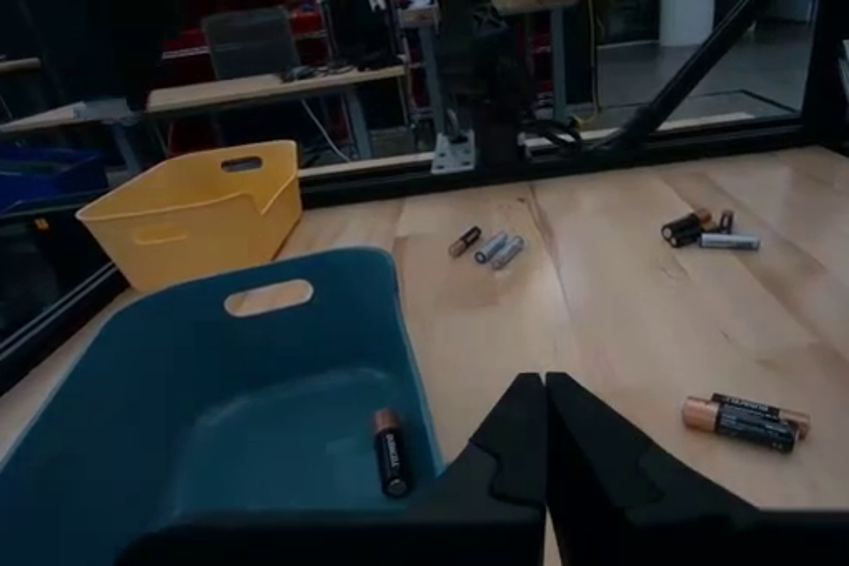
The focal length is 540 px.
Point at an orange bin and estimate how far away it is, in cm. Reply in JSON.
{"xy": [195, 222], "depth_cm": 41.3}
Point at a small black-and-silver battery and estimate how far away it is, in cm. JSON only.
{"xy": [713, 240], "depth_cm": 41.8}
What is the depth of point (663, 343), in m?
0.323
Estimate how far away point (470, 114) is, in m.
0.594
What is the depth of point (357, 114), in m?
2.810
